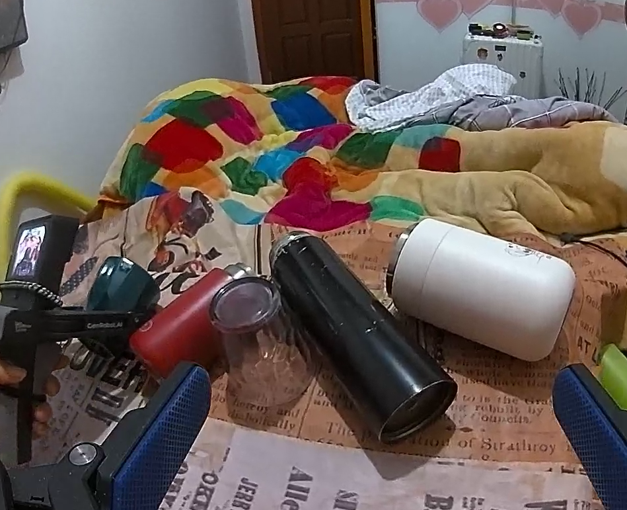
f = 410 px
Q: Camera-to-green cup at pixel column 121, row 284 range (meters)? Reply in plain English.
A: 0.374 meters, roughly.
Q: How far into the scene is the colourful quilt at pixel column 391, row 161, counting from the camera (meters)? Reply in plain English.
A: Approximately 0.770 meters.
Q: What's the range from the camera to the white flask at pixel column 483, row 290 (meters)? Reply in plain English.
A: 0.270 meters or so.
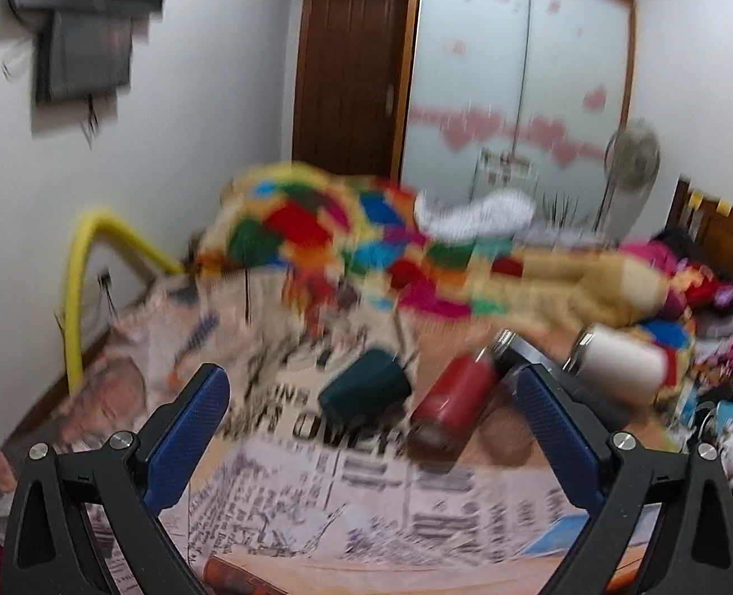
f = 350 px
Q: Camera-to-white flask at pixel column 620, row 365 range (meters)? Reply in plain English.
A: 0.348 meters, roughly.
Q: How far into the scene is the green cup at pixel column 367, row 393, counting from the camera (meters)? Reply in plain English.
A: Approximately 0.346 meters.
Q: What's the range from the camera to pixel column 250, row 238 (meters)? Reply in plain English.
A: 0.780 meters or so.
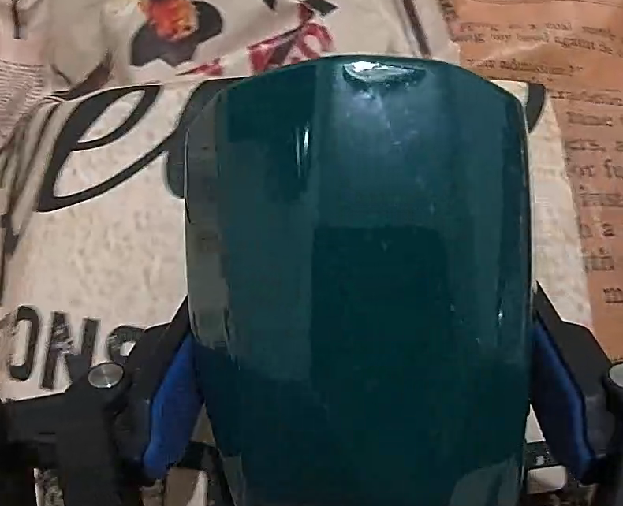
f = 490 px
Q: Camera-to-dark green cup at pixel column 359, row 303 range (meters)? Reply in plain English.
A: 0.069 meters, roughly.
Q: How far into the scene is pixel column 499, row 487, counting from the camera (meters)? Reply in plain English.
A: Approximately 0.079 meters.
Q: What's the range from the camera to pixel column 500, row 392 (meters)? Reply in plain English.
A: 0.077 meters or so.
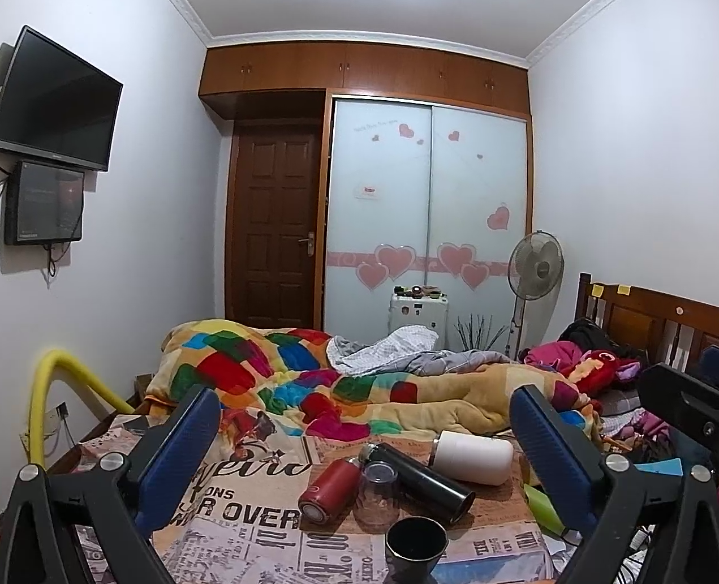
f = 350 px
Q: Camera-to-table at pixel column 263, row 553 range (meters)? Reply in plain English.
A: 0.367 meters, roughly.
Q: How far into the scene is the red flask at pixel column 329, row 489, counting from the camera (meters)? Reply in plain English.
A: Approximately 0.449 meters.
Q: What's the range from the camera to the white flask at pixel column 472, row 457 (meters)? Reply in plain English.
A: 0.506 meters or so.
